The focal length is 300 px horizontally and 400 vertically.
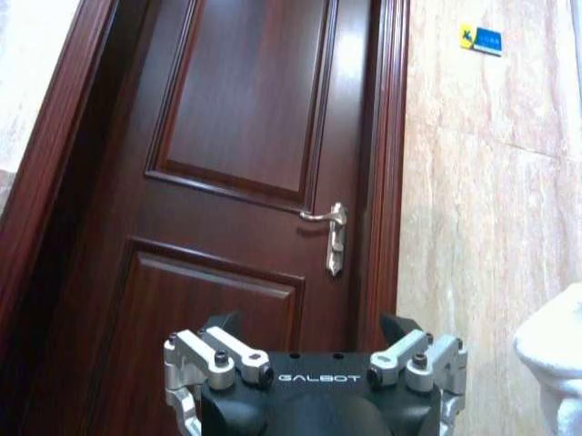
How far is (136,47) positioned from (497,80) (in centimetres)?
103.3

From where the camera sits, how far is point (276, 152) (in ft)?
2.706

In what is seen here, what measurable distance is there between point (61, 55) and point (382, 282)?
0.850 meters

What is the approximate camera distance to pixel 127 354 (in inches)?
26.70

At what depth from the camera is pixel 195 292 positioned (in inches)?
28.42

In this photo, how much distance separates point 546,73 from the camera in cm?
84.6

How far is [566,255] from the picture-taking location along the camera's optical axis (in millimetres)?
721

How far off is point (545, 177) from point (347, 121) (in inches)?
20.78

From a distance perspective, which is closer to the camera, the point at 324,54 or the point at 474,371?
the point at 474,371

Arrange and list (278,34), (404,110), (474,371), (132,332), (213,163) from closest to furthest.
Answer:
(474,371) < (132,332) < (404,110) < (213,163) < (278,34)

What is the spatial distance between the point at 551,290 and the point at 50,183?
3.787 feet

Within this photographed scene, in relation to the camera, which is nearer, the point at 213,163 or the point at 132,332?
the point at 132,332

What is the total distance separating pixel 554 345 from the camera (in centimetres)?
45.3

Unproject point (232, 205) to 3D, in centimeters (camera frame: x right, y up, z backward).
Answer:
(-16.7, 2.9, -77.8)

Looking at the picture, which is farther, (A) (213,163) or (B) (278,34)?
(B) (278,34)

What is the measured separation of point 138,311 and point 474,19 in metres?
1.100

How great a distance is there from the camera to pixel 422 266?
67.9cm

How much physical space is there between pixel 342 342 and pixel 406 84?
1.724 feet

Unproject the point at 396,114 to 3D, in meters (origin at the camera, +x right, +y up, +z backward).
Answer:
(0.256, 0.200, -0.743)

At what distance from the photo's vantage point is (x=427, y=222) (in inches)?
27.77

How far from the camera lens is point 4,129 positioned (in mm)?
663

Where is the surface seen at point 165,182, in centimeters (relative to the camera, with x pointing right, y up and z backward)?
(-34.2, 7.6, -77.4)

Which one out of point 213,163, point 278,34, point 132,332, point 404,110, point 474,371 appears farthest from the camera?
point 278,34
